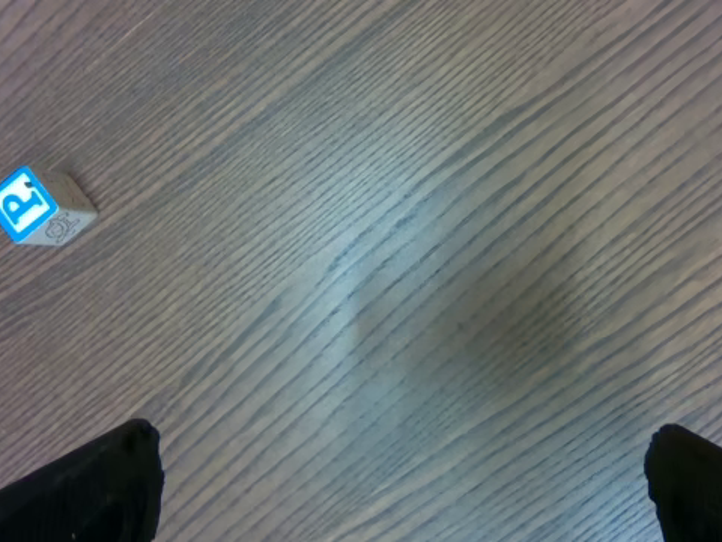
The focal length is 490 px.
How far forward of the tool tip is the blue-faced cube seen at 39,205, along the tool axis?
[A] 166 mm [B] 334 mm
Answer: [A] 166 mm
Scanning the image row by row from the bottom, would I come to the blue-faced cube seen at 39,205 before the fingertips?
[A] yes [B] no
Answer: [B] no
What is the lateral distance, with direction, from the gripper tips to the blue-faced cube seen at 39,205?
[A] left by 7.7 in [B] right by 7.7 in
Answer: [A] left by 7.7 in
